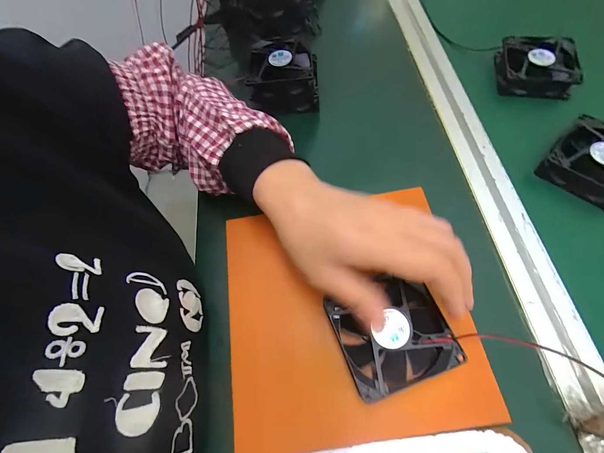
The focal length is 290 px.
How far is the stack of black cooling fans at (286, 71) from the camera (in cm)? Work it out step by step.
Endpoints: (244, 78), (317, 78)
Physical span ≈ 9.4 cm
Span in pixels = 317 - 244 = 73 px
Distance = focal length · physical span / span in pixels = 290 · 9.4 / 73 = 37.3 cm
